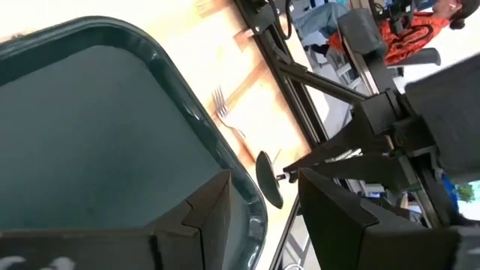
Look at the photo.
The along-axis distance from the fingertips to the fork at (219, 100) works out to 0.26 m.
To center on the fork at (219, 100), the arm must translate left.
